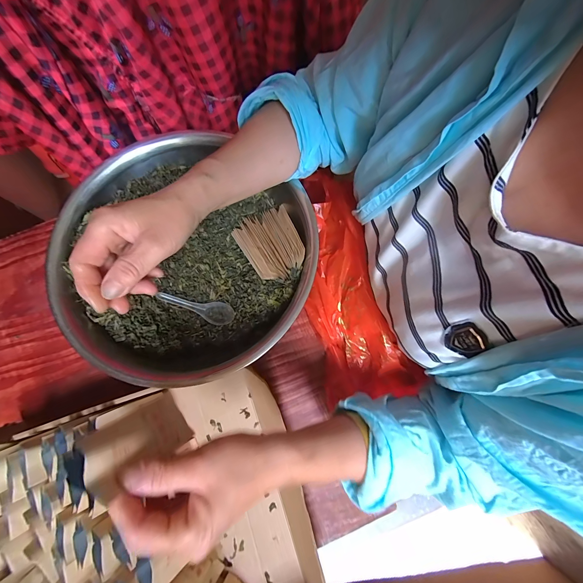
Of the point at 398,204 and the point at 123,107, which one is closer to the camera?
the point at 398,204

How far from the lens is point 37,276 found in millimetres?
445

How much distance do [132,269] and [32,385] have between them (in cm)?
35.2

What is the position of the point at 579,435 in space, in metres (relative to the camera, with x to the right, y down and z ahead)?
(0.157, 0.078, 0.148)

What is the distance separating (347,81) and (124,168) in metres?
0.314

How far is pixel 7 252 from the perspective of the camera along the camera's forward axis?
45.4 cm

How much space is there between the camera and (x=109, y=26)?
29.7cm

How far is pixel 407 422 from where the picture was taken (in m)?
0.271

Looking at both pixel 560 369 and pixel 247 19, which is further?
pixel 247 19

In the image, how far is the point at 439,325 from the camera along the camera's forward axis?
0.741 feet

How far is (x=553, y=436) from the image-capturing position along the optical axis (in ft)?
0.532

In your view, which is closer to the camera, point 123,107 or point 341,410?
point 341,410

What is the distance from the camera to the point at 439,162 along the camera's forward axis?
217 millimetres

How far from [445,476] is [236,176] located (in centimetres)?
35.4

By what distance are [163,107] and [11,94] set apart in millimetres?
160

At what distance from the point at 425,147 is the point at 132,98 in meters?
0.406

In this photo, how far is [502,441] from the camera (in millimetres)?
207

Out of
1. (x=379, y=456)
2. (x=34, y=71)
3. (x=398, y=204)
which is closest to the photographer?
(x=379, y=456)

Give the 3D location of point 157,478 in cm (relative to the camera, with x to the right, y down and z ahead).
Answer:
(-9.5, 13.2, 19.2)

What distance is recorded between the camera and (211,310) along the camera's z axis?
417 mm

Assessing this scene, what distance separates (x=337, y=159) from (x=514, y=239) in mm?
238

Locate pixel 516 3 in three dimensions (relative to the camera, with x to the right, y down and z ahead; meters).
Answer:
(0.126, -0.161, 0.152)

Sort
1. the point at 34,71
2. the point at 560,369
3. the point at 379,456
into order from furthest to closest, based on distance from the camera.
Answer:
the point at 34,71, the point at 379,456, the point at 560,369
